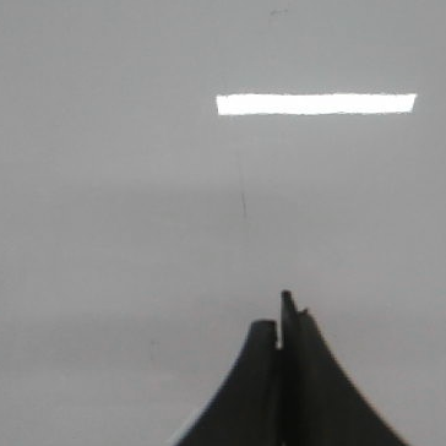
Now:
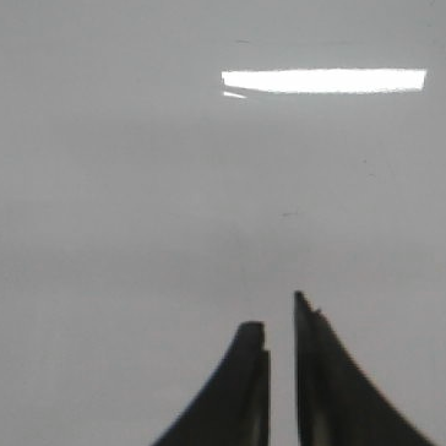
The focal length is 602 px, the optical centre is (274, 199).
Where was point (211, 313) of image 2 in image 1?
[185, 134]
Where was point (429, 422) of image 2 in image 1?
[445, 270]
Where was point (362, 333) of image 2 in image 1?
[364, 159]
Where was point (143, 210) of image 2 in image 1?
[104, 6]
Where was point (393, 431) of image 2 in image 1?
on the gripper
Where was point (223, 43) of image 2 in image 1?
out of view
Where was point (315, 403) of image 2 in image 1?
on the gripper
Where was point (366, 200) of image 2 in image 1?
out of view
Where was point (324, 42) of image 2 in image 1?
out of view
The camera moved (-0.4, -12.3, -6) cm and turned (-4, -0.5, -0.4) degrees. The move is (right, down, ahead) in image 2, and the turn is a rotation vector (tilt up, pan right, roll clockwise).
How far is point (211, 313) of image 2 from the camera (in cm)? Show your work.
In image 1: (185, 134)
Lens distortion: small
Without the rotation = (185, 134) rotated by (4, 0.5, 0.4) degrees = (190, 91)
Disparity in y = 91 - 313 = -222 px
Pixels from centre = 91 - 199 = -108 px
Depth = (focal length * move down - pixels from centre * move ahead) / disparity = (602 * (-12.3) - (-108) * (-6)) / (-222) = (-7404.6 - 648) / (-222) = -8052.6 / (-222) = 36.3 cm
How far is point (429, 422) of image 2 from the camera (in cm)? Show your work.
In image 1: (445, 270)
Lens distortion: small
Without the rotation = (445, 270) rotated by (4, 0.5, 0.4) degrees = (449, 229)
Disparity in y = 229 - 422 = -193 px
Pixels from centre = 229 - 199 = 30 px
Depth = (focal length * move down - pixels from centre * move ahead) / disparity = (602 * (-12.3) - 30 * (-6)) / (-193) = (-7404.6 - (-180)) / (-193) = -7224.6 / (-193) = 37.4 cm
